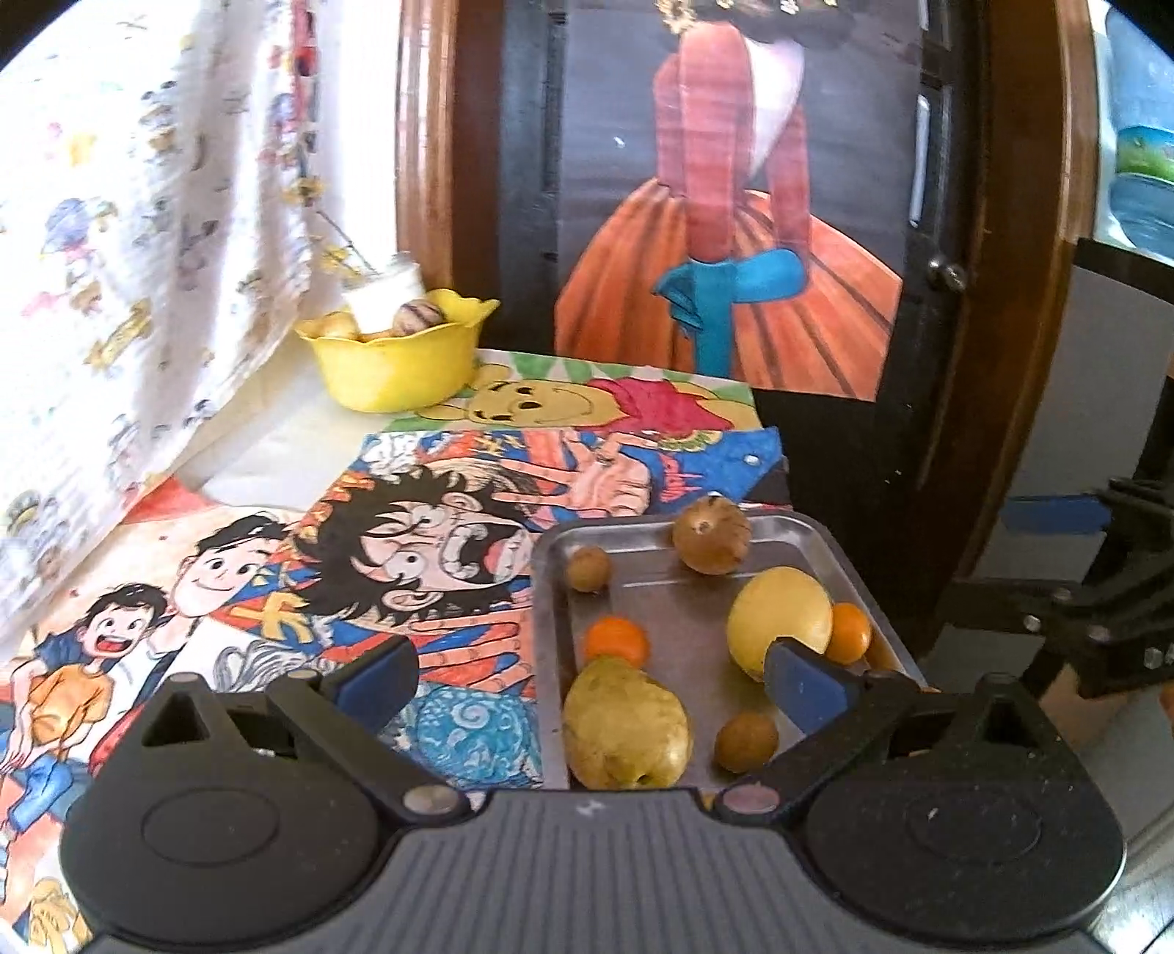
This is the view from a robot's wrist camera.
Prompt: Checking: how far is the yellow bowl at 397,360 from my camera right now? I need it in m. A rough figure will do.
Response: 0.48 m

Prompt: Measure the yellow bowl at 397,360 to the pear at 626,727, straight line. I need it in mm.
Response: 411 mm

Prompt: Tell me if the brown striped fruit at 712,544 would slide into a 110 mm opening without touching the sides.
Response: Yes

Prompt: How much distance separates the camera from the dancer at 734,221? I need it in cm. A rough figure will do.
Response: 76 cm

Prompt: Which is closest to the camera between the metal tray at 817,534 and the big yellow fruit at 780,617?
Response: The big yellow fruit

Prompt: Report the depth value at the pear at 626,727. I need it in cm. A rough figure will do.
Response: 19 cm

